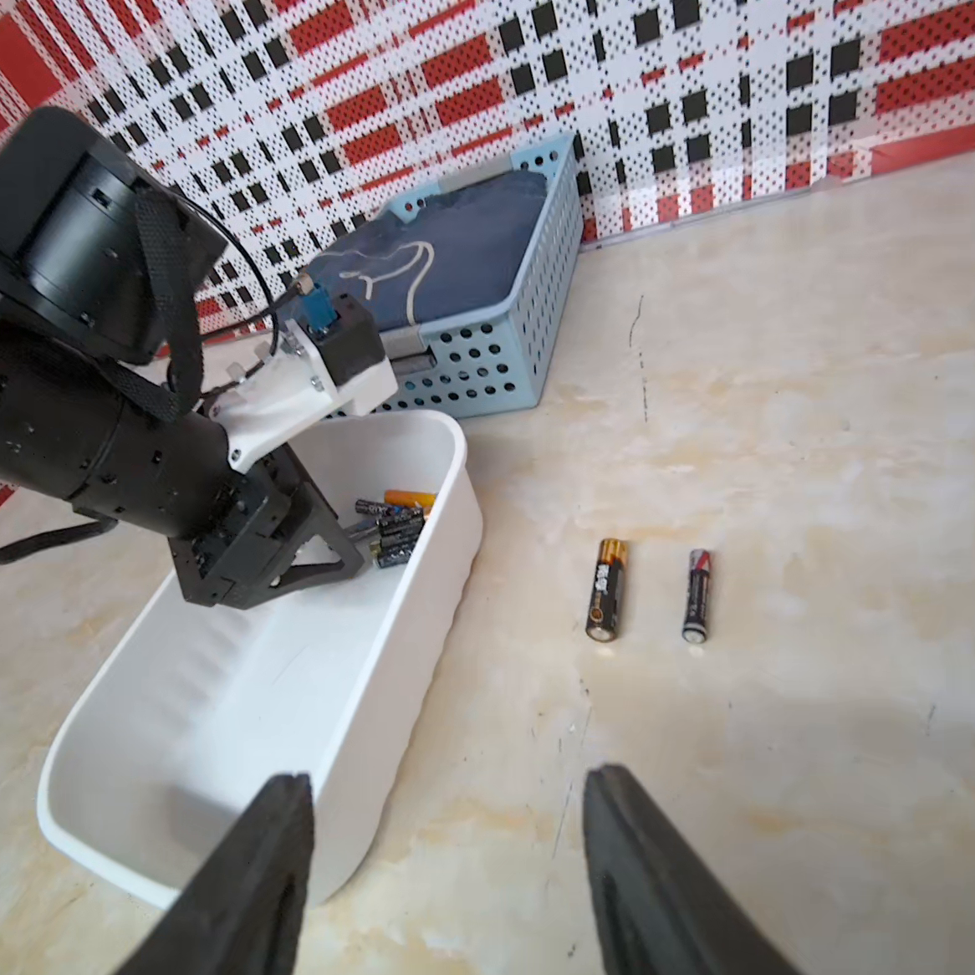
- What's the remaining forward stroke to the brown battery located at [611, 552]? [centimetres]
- Roughly 17.9 centimetres
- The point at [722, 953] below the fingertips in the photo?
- Yes
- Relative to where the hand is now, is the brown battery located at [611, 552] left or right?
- Right
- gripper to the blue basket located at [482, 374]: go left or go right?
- Right
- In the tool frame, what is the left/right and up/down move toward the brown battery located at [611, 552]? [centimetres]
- 8.4 centimetres to the right, 6.3 centimetres down
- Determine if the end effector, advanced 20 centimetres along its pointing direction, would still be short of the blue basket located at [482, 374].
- Yes
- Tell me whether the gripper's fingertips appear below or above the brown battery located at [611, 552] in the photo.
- Below
